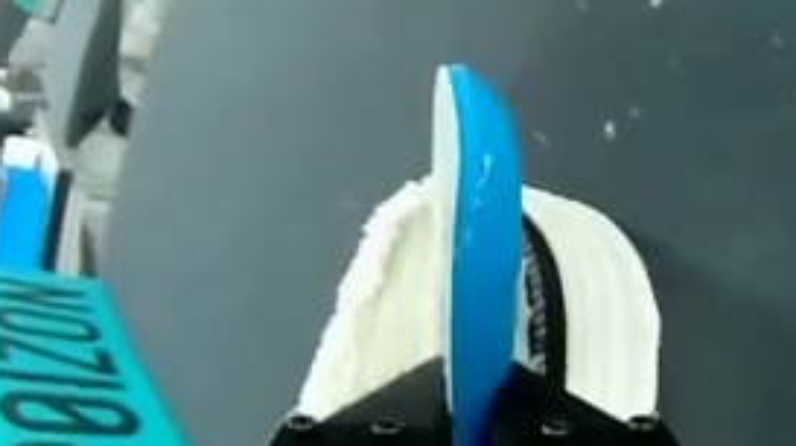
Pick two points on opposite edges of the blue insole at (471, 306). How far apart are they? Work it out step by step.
Actual size ~ 1.3 cm
Edge pixels: (446, 308), (519, 304)
Size in pixels = sqrt((519 - 446)**2 + (308 - 304)**2) = 73 px
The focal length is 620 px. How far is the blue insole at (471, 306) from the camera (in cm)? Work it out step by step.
Distance from the camera = focal length * actual size / size in pixels = 620 * 1.3 / 73 = 11.0 cm
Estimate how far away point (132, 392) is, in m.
0.379
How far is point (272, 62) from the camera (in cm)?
36.3
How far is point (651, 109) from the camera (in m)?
0.179
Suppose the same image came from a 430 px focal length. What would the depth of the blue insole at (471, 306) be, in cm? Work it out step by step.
Distance from the camera = focal length * actual size / size in pixels = 430 * 1.3 / 73 = 7.7 cm
